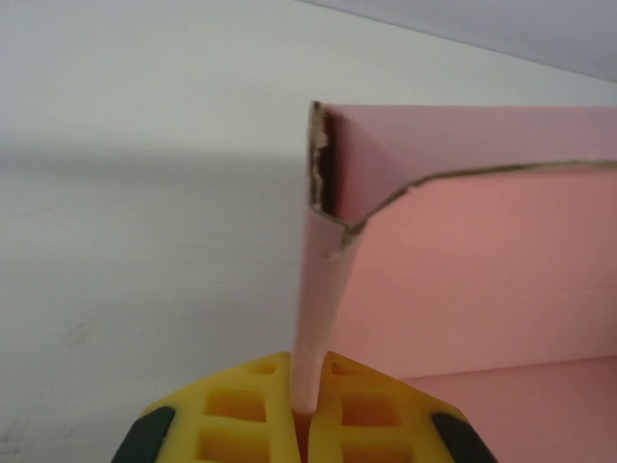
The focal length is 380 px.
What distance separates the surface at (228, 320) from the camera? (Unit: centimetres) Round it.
21

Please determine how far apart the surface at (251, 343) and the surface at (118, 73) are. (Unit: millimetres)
233

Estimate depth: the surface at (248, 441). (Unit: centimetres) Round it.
6

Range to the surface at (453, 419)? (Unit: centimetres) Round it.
6

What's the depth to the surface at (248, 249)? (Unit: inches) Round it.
10

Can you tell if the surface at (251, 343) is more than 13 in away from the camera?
no

